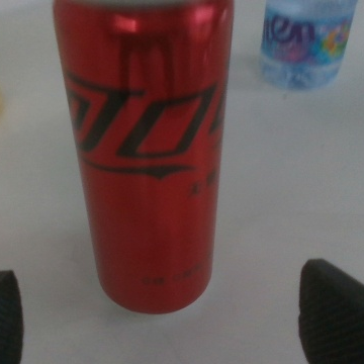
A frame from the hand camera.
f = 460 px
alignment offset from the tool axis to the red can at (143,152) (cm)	left by 1 and up by 3
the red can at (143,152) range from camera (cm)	15
